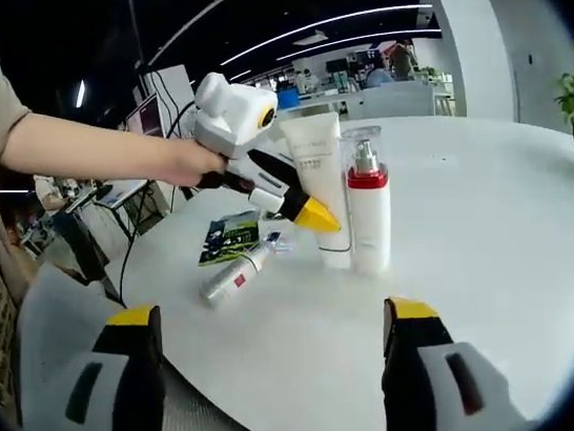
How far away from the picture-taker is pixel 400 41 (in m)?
3.52

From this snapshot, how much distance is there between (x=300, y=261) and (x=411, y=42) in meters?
5.96

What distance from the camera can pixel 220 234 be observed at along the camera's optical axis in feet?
1.39

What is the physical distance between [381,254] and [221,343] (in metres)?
0.21

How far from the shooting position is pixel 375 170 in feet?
0.61

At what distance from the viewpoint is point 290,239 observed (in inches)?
14.01

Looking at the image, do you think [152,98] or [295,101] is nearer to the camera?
[152,98]

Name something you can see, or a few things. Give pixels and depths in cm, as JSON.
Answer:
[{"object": "printed leaflet", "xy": [229, 238], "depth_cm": 40.3}, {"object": "small tube", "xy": [234, 274], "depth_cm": 28.1}, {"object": "white tube", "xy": [324, 156], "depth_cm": 20.5}]

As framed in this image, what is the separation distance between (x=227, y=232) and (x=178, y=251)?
0.12 metres

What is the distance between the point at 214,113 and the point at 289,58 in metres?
5.82

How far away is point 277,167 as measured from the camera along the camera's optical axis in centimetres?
24.9

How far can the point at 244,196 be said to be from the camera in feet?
1.84

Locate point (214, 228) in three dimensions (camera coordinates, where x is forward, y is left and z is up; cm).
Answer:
(45.3, 15.2, -2.9)

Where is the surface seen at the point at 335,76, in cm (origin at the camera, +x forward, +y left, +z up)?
(431.5, -119.0, 320.5)

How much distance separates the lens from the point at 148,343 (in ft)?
0.21

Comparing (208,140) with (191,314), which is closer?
(208,140)

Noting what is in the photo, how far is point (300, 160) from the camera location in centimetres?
21.6

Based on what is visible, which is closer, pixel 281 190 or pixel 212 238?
pixel 281 190
